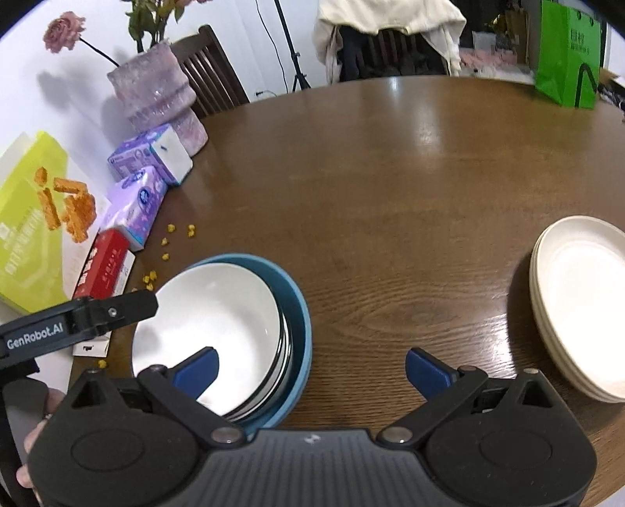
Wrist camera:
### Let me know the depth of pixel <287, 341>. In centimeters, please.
approx. 17.3 centimeters

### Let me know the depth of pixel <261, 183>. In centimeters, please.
approx. 38.8 centimeters

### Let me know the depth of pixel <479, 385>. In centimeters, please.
approx. 7.3 centimeters

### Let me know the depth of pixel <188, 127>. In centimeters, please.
approx. 45.4 centimeters

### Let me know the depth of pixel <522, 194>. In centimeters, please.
approx. 28.5 centimeters

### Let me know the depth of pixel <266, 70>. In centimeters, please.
approx. 134.4 centimeters

